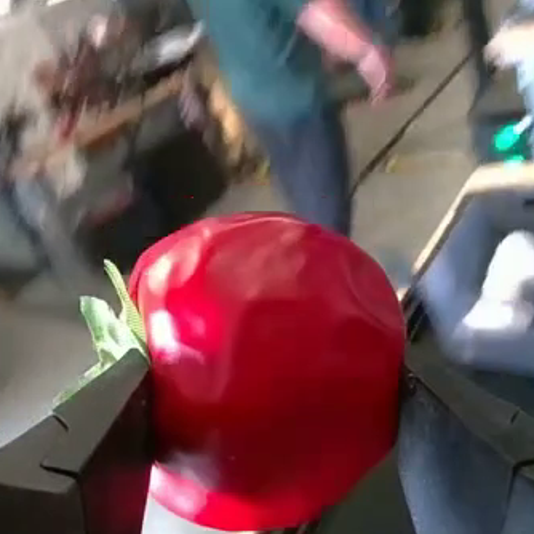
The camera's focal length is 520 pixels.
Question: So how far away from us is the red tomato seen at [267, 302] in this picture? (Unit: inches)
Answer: 3.5 inches

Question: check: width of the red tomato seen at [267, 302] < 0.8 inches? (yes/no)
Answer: no

